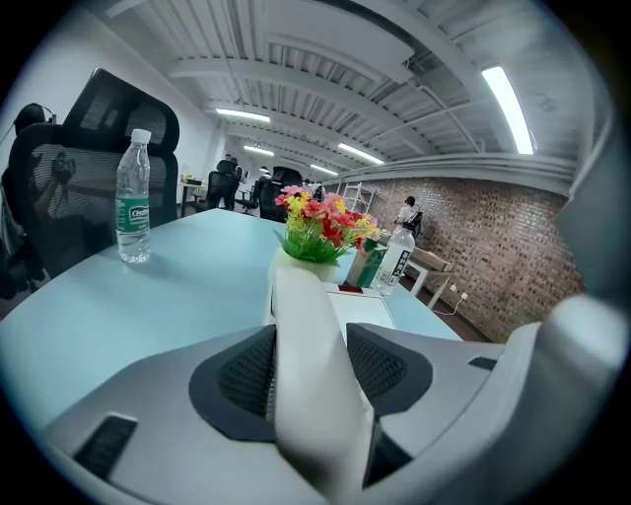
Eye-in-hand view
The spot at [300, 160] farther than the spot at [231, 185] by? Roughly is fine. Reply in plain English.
by 2.6 meters
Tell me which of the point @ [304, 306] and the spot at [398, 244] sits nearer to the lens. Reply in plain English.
Looks like the point @ [304, 306].
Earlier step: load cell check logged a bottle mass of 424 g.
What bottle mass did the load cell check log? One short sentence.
The load cell check logged 424 g.
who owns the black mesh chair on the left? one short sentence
I can't tell who owns the chair from the photo.
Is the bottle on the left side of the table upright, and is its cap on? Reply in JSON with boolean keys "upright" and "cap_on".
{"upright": true, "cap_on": true}
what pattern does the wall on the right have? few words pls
Exposed brick pattern
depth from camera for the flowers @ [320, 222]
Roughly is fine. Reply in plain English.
About 0.2 meters from the camera.
